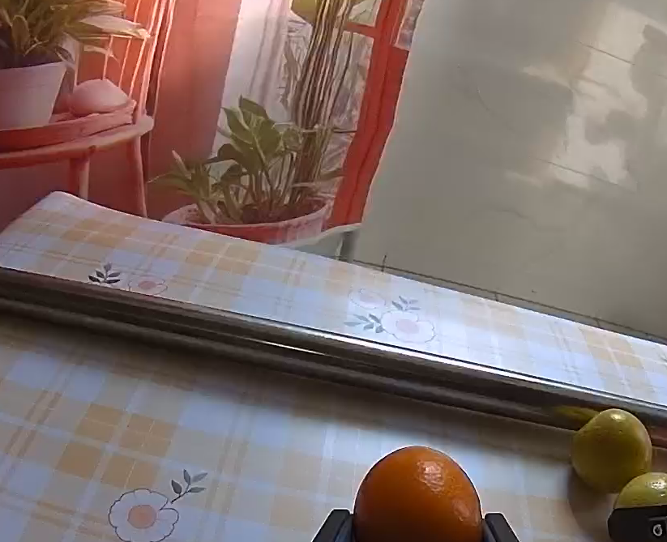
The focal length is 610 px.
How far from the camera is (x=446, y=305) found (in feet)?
1.521

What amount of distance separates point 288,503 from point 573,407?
18.2 centimetres

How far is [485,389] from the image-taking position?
1.108ft

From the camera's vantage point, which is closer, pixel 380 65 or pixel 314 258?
pixel 314 258

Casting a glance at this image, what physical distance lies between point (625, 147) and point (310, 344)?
4.165 ft

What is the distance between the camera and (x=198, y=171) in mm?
961

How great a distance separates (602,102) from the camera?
1.290 m

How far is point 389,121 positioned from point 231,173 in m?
0.345

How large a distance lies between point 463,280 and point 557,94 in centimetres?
53.5

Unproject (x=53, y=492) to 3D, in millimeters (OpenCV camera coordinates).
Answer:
(-131, 94, 243)

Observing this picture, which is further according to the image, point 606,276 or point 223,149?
point 606,276

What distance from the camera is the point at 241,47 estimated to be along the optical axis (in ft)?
2.917

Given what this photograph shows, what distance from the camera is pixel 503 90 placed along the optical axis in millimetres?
1310

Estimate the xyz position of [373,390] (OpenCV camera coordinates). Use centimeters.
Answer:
(2.2, 6.8, 34.2)

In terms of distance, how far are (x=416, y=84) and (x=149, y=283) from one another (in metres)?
1.055

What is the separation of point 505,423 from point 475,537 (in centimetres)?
23.4

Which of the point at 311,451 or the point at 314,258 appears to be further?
the point at 314,258

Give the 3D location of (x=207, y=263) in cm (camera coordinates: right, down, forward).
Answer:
(-9.3, -0.7, 44.4)

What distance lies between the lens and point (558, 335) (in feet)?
1.511

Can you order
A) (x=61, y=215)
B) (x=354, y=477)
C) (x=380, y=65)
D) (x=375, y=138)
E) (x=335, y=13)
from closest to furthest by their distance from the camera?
(x=354, y=477) < (x=61, y=215) < (x=335, y=13) < (x=380, y=65) < (x=375, y=138)

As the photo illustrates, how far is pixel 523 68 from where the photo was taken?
1281 millimetres

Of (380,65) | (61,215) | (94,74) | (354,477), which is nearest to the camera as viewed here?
(354,477)

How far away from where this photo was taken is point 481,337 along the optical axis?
0.430m
